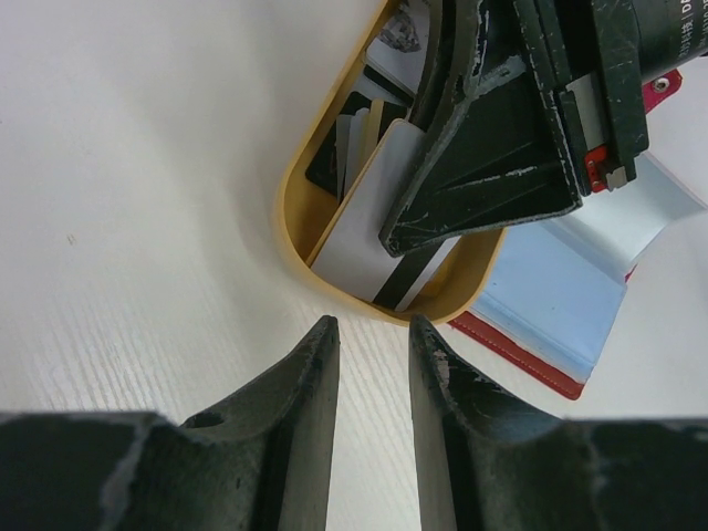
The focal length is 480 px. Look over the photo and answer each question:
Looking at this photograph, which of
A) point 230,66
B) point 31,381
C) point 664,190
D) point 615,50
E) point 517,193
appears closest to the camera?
point 615,50

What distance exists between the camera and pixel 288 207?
8.42 inches

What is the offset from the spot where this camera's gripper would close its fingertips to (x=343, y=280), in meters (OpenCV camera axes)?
(-0.011, -0.012, 0.075)

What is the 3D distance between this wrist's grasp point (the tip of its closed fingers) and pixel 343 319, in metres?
0.092

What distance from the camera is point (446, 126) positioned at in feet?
0.516

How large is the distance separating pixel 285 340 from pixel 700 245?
0.287 m

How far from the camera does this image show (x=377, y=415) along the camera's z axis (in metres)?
0.241

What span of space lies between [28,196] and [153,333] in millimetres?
77

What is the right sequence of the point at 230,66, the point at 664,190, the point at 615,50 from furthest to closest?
the point at 664,190 → the point at 230,66 → the point at 615,50

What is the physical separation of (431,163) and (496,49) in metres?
0.044

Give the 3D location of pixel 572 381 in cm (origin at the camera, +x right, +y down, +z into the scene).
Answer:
(12.6, 6.7, 26.8)

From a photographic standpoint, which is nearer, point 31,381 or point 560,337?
point 31,381

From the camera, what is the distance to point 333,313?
239 mm

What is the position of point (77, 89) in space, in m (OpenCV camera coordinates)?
(-0.121, -0.078, 0.216)

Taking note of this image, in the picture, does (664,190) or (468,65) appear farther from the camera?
(664,190)

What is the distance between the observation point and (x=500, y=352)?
0.850 ft

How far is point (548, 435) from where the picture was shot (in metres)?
0.037

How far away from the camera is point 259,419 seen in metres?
0.074

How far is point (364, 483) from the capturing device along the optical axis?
237mm

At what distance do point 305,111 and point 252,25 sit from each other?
0.159 feet

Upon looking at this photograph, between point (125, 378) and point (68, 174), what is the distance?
0.092 meters

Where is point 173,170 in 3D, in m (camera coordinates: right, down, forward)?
(-0.083, -0.043, 0.224)

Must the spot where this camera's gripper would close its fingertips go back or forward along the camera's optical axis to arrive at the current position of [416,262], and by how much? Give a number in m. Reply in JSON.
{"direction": "forward", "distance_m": 0.073}

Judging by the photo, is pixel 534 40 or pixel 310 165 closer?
pixel 534 40

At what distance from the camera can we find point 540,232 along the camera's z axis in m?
0.262

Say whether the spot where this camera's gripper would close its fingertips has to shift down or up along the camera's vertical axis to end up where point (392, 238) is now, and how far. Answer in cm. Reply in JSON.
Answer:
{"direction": "up", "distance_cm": 3.0}

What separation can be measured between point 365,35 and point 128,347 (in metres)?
0.179
